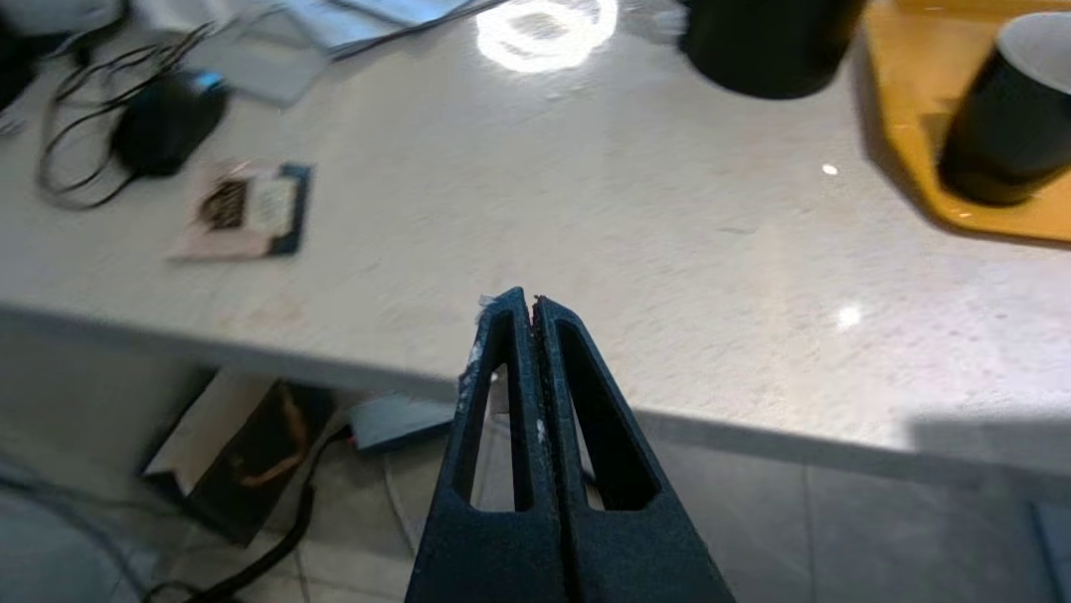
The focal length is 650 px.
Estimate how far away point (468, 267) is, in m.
0.432
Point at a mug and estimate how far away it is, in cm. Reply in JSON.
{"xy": [1028, 125], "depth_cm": 39.8}
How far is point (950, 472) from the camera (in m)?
0.365
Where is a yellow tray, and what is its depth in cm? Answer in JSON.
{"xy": [931, 26], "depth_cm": 57.5}
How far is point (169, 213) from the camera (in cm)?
46.0
